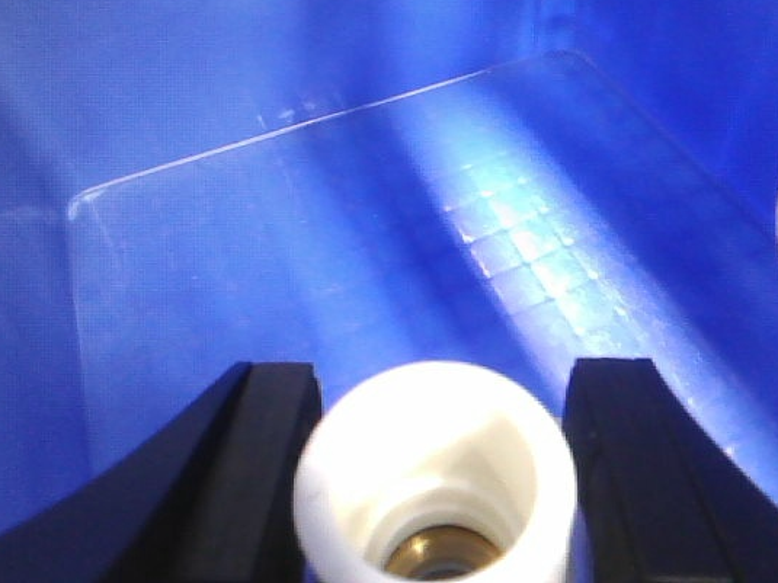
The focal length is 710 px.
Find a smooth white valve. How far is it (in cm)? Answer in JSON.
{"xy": [436, 473], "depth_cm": 10.5}
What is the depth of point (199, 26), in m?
0.310
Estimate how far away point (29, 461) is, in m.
0.226
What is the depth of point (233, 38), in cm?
32.2
